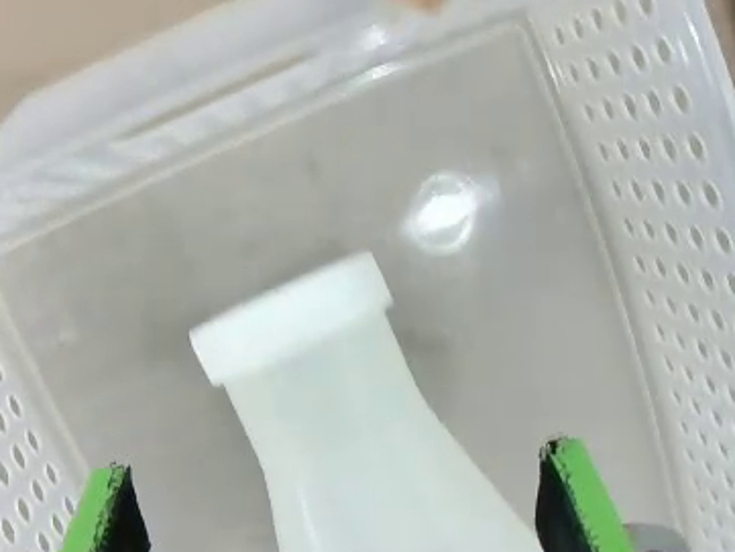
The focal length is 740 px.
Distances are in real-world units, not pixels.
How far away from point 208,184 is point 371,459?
0.302 ft

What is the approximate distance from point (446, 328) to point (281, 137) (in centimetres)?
7.6

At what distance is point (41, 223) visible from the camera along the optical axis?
0.661 feet

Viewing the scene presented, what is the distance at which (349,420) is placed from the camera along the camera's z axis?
6.67 inches

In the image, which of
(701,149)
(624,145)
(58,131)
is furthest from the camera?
(624,145)

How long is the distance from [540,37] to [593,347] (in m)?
0.098

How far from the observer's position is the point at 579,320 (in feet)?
0.751

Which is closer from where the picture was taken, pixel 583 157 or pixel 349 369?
pixel 349 369

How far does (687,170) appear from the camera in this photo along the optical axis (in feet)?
0.558

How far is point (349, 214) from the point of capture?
0.215m

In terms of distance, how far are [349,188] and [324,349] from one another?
0.207ft

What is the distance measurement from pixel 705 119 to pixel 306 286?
0.099 meters

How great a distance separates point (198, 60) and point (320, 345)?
0.228 ft

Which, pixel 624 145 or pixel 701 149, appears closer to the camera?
pixel 701 149

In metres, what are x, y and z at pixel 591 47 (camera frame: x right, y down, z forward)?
(0.061, -0.061, 0.187)

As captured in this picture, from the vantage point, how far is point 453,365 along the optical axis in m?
0.227

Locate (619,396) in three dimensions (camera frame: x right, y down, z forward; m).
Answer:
(0.084, 0.040, 0.235)

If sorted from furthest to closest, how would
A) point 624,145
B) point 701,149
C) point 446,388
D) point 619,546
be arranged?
point 446,388 > point 624,145 > point 701,149 > point 619,546

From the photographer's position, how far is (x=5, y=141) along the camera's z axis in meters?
0.128

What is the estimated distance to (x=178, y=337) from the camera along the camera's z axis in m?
0.215

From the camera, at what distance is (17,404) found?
7.89 inches

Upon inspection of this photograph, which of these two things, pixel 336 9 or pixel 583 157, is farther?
pixel 583 157

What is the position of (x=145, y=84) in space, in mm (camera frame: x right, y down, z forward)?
(-41, -36, 131)
